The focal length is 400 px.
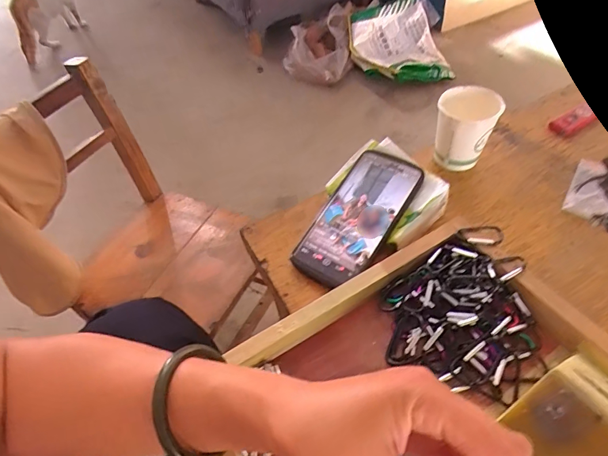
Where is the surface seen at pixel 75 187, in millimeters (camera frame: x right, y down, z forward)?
(-649, -113, 1143)

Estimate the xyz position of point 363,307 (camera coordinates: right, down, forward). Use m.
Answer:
(0.055, 0.073, 0.374)

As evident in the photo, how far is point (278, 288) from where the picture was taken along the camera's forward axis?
0.409 m

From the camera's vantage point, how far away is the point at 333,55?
67.22 inches

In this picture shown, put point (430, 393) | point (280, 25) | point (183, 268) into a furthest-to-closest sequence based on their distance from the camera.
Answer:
point (280, 25)
point (183, 268)
point (430, 393)

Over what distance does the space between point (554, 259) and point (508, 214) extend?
0.233 feet

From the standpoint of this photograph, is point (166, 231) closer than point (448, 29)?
Yes

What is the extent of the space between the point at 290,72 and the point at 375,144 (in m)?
1.481

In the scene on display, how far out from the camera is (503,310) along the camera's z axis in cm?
35.0

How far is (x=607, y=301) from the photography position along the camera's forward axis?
0.385 meters

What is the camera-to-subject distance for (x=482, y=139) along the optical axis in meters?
0.483

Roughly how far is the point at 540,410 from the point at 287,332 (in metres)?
0.184

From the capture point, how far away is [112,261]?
2.339 feet

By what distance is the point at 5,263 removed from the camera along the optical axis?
1.910ft

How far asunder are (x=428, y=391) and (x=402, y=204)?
0.267m

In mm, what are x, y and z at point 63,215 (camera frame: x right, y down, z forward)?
(-678, -37, 1137)

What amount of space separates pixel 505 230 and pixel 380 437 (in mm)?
329

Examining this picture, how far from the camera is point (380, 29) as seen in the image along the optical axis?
1846mm

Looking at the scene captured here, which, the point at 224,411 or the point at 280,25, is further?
the point at 280,25

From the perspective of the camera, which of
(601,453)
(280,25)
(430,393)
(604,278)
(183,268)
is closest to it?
(430,393)

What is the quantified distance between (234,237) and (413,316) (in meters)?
0.434

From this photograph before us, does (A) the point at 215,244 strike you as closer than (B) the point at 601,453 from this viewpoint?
No

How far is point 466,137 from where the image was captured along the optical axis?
1.534ft
